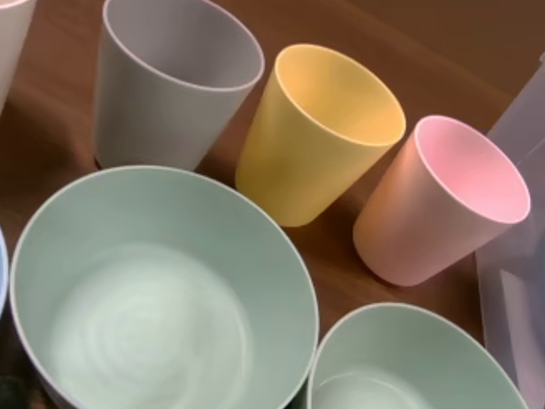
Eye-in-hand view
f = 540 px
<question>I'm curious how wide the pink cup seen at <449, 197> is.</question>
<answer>around 6 cm</answer>
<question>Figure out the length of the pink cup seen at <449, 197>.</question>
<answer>around 10 cm</answer>
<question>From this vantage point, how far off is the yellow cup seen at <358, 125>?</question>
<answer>around 31 cm</answer>
